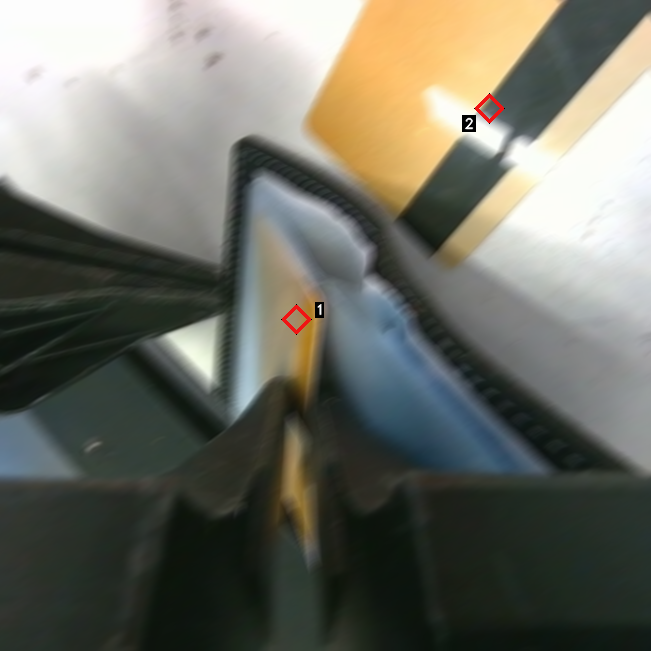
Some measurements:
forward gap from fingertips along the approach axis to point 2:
2 centimetres
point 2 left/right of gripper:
right
